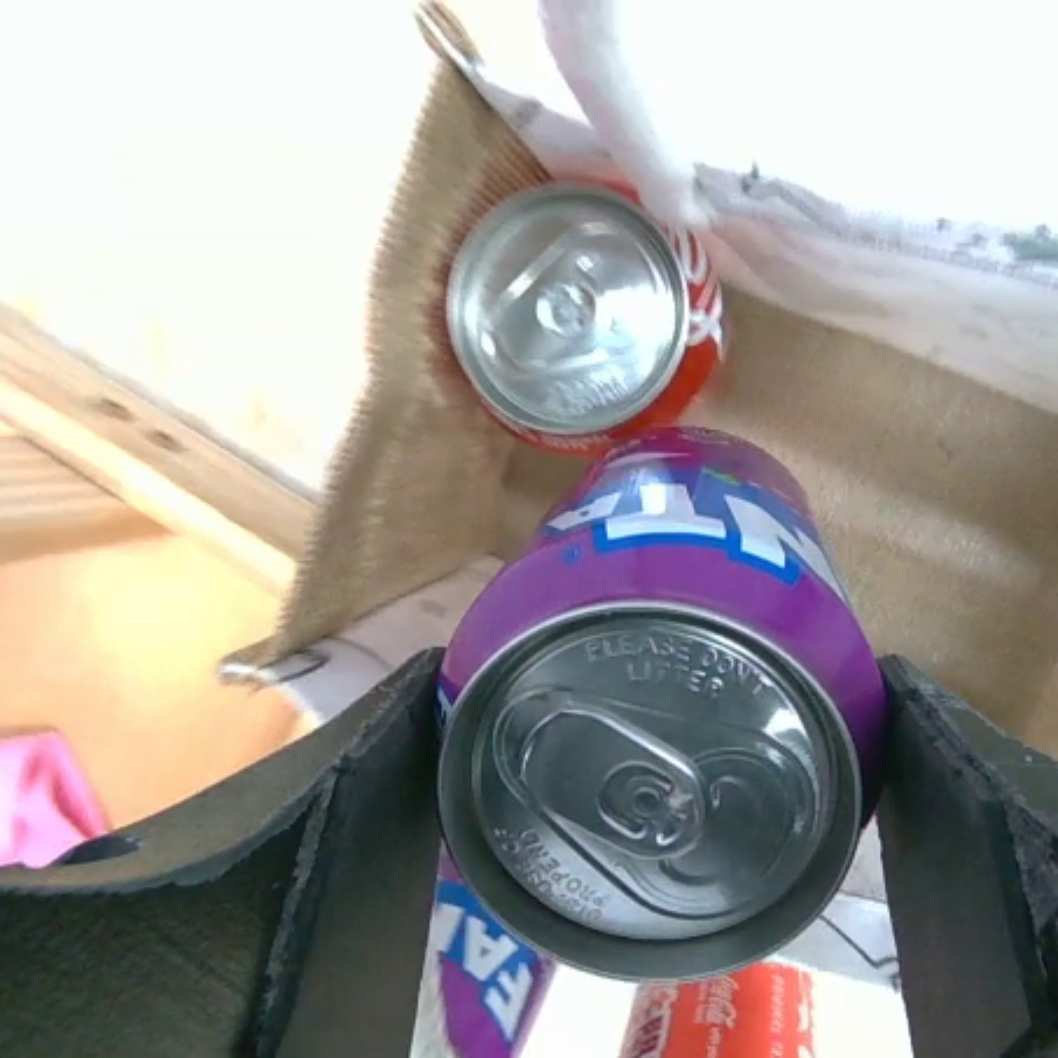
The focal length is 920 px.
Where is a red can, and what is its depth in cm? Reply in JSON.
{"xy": [720, 1049], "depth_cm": 25.8}
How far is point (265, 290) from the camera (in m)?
0.33
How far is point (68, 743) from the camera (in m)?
0.36
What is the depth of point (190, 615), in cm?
34.8
